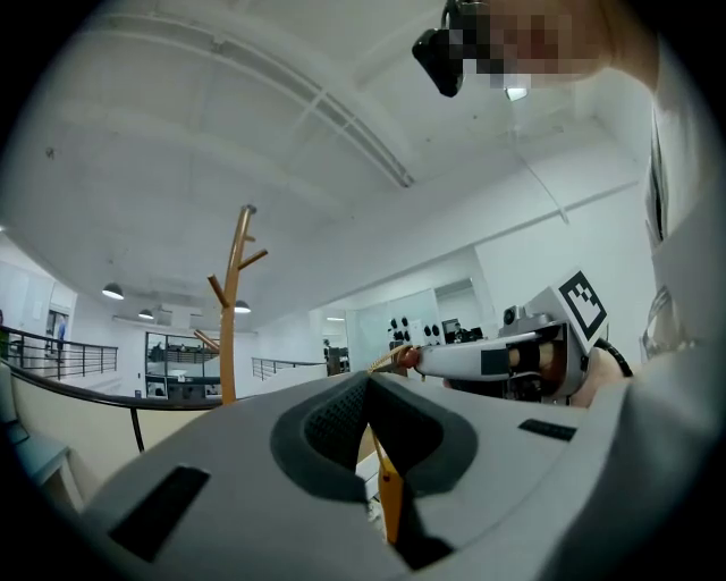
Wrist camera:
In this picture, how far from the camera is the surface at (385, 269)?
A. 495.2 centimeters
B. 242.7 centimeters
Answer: B.
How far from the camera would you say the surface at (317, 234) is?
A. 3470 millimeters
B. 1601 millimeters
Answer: A.
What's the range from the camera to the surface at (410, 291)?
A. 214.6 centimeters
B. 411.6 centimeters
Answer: B.
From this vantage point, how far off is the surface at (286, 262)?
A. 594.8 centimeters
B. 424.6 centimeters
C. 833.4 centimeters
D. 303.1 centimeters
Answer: B.
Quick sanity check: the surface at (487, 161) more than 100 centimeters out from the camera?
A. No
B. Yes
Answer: B.
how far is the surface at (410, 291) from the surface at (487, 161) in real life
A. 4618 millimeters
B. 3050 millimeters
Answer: B.
